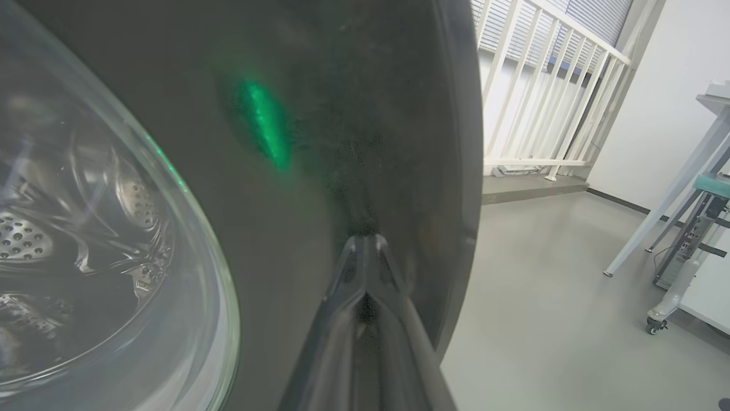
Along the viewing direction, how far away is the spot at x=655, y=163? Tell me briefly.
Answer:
The range from the camera to the spot at x=655, y=163 is 1.700 m.
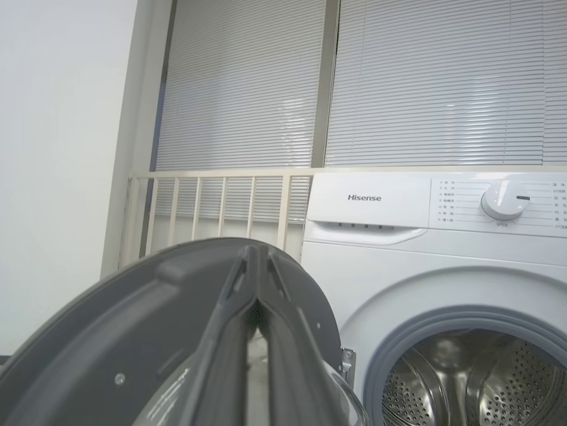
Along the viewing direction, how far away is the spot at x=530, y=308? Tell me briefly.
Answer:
The range from the camera to the spot at x=530, y=308 is 0.429 m.
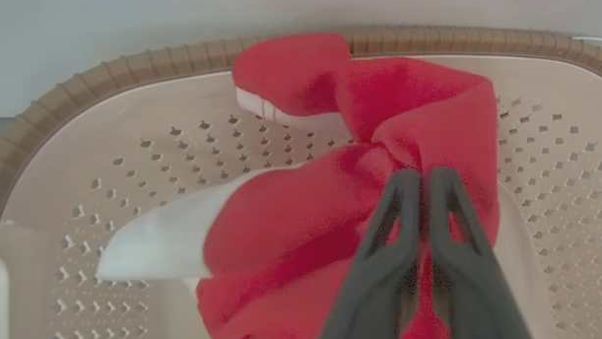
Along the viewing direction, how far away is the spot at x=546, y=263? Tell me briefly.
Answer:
The range from the camera to the spot at x=546, y=263 is 0.279 m.
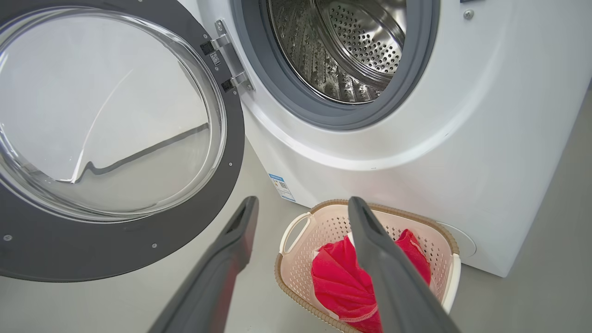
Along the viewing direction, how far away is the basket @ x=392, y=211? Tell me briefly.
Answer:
The range from the camera to the basket @ x=392, y=211 is 0.438 m.
